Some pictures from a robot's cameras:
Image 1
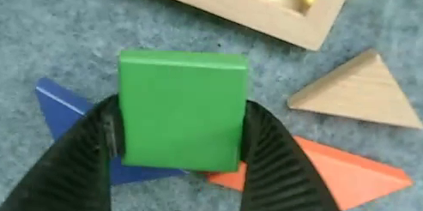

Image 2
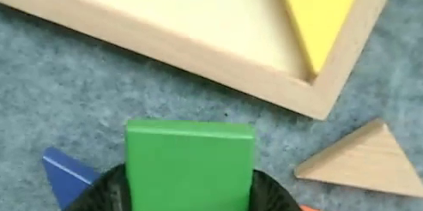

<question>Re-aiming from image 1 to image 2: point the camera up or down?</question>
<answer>up</answer>
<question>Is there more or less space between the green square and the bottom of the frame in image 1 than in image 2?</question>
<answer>more</answer>
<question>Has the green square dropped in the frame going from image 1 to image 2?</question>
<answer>yes</answer>
